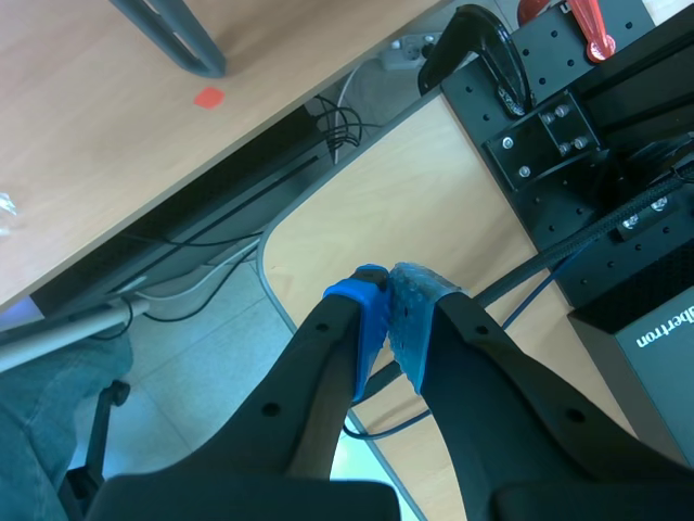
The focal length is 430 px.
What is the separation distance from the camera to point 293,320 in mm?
415

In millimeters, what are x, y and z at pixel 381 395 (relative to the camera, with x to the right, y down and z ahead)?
(31, 126, 421)

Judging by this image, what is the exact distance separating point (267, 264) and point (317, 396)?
1.131ft

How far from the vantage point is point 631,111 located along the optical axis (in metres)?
0.286

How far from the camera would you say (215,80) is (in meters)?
0.405

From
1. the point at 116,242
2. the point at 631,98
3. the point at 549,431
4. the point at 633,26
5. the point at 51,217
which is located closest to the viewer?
the point at 549,431

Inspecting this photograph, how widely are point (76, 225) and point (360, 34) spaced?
0.334m

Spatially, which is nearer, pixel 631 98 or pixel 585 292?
pixel 631 98

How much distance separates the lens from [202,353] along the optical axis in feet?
3.893

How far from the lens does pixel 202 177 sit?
21.96 inches

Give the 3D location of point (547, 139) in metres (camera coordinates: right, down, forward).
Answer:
(0.174, -0.114, 0.375)

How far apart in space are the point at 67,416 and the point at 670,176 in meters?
1.040

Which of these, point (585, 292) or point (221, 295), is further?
point (221, 295)

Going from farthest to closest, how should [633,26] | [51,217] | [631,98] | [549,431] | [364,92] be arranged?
[364,92]
[51,217]
[633,26]
[631,98]
[549,431]

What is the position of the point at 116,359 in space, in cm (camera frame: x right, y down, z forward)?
(-58.2, 22.8, 105.5)

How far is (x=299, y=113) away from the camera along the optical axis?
1.846 ft

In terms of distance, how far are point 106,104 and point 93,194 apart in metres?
0.088

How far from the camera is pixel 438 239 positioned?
408 mm

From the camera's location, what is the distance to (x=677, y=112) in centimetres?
25.4

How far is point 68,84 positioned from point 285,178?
0.313 metres

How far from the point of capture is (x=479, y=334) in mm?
91

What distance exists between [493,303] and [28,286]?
1.532ft
